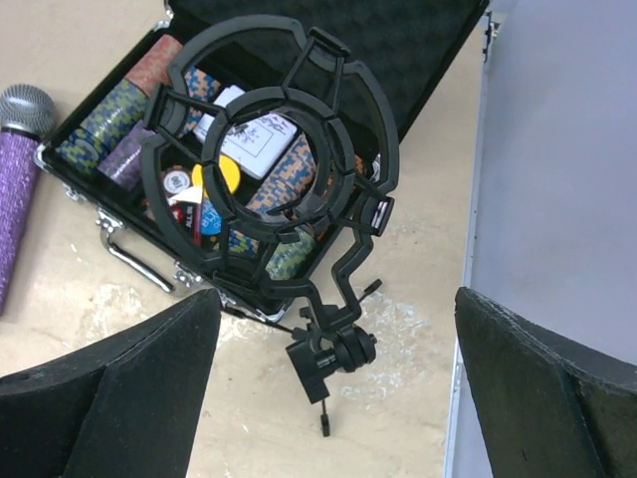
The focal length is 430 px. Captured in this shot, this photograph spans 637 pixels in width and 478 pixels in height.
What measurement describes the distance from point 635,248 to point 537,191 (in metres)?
0.15

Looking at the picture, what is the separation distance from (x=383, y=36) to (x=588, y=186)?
0.720 feet

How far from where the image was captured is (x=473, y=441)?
1.419 feet

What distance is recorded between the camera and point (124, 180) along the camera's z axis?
17.45 inches

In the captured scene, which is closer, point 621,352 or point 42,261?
point 621,352

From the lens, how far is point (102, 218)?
17.16 inches

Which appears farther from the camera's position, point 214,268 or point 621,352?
point 621,352

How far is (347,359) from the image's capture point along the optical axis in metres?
0.17

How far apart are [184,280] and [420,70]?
301 mm

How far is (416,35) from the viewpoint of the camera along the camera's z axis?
369mm

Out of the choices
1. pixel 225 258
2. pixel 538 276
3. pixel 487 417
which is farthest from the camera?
pixel 538 276

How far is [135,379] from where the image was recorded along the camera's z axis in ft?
0.29

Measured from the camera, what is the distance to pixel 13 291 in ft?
1.48

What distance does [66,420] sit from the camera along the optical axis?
0.07m

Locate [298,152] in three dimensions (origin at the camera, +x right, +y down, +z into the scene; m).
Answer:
(-0.021, -0.091, 0.459)

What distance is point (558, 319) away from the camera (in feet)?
1.15

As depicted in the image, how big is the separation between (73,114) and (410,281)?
0.40 meters

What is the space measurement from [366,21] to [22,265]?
1.374 feet

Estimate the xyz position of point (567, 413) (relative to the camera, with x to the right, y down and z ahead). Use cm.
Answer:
(4.6, 3.3, 7.7)

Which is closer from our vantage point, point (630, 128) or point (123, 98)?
point (630, 128)

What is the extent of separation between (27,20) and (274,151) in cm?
33.2

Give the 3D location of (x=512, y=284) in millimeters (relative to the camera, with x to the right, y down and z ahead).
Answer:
(202, 47, 438)

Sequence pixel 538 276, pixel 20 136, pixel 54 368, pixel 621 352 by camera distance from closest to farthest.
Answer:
pixel 54 368 → pixel 621 352 → pixel 538 276 → pixel 20 136
